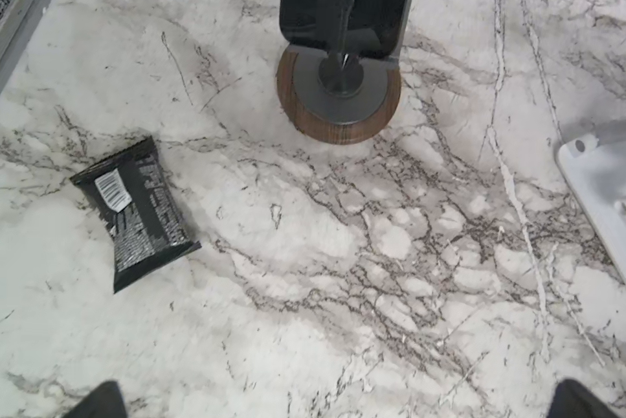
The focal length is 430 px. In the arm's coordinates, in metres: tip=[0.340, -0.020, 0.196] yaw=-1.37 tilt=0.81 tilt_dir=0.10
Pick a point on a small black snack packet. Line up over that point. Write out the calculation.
Small black snack packet: at (125, 185)
Spot straight below the gripper: (298, 352)
Error right in the picture ~ -0.110 m
Error up in the picture ~ 0.092 m
Picture right, in the arm's axes = (cos(yaw), sin(yaw)) = (cos(-1.37), sin(-1.37)) = (0.199, -0.980)
Picture up, in the arm's axes = (-sin(yaw), cos(yaw)) = (0.980, 0.199)
Move = error right * picture right + error up * picture up = -0.110 * (0.199, -0.980) + 0.092 * (0.980, 0.199) = (0.068, 0.126) m
Target = tip + move = (0.340, -0.020) + (0.068, 0.126) = (0.408, 0.106) m
Distance to move = sqrt(0.068**2 + 0.126**2) = 0.143 m
Lined up before the move (within 0.02 m)? 0.143 >= 0.02, so no
